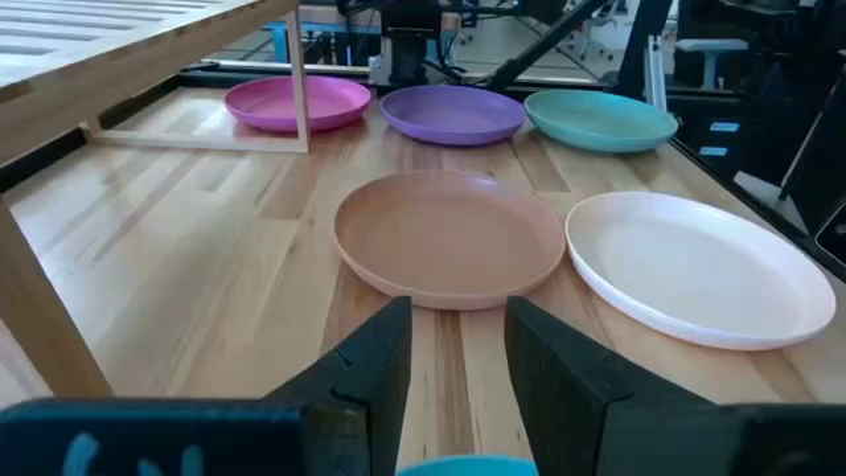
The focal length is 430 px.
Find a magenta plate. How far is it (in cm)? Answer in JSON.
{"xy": [259, 99], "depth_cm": 61.4}
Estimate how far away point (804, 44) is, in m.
0.68
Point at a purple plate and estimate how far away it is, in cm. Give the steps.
Position in the image: (444, 114)
Edge pixels: (382, 110), (523, 121)
Size in pixels = sqrt((523 - 382)^2 + (121 - 110)^2) = 141 px
Real size ≈ 19.1 cm
Depth = focal length * real size / size in pixels = 430 * 19.1 / 141 = 58.2 cm
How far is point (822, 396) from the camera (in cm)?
25.1
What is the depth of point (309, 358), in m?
0.26
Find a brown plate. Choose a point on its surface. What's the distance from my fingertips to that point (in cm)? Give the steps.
Where the fingertips would meet: at (465, 316), depth ≈ 11.0 cm
Brown plate: at (451, 239), depth ≈ 36.8 cm
Forward = object depth - fingertip depth = 36.8 - 11.0 = 25.8 cm
Right of the fingertips ≈ 1.2 cm
Down from the fingertips ≈ -2.0 cm
Straight-line distance = sqrt(forward^2 + right^2 + down^2) = sqrt(25.8^2 + 1.2^2 + (-2.0)^2) = 25.9 cm
